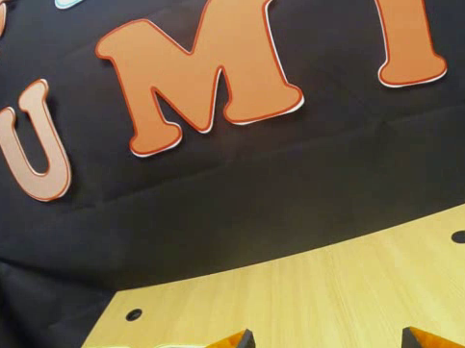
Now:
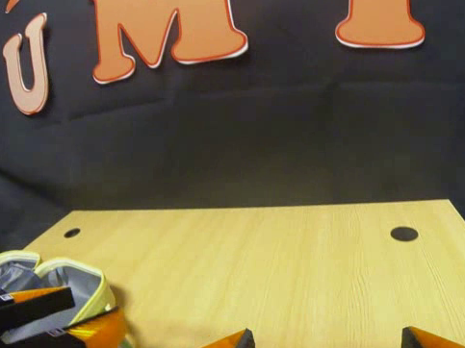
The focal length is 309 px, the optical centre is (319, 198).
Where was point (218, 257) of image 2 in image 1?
[325, 300]
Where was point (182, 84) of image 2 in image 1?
[236, 145]
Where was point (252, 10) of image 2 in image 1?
[299, 60]
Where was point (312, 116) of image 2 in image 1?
[367, 154]
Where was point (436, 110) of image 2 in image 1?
[463, 128]
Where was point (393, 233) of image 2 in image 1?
[453, 238]
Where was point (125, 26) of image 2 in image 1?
[161, 89]
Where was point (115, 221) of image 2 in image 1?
[177, 293]
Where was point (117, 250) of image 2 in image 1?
[208, 321]
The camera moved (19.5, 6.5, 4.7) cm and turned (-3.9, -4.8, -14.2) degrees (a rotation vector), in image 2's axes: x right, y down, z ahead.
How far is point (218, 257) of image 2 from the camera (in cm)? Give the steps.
Match in image 1: (325, 300)
Lens distortion: too large to triangulate
Depth by eye ≈ 53.7 cm
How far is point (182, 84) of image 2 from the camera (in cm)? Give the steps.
Match in image 1: (236, 145)
Lens distortion: too large to triangulate
Depth by eye ≈ 52.5 cm
